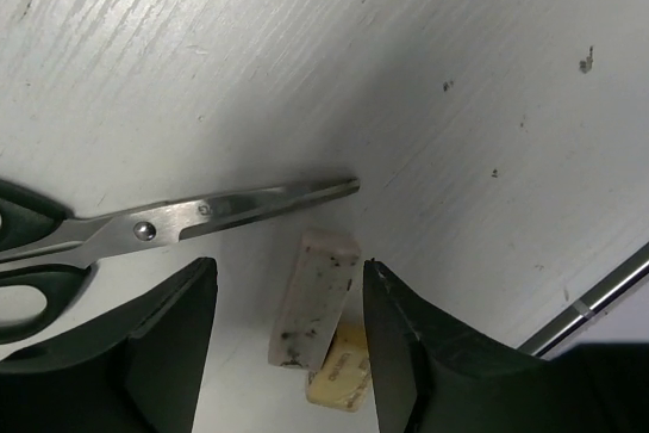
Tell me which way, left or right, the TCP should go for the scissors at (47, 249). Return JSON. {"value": "left"}
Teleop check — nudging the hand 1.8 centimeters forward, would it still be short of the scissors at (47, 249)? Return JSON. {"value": false}
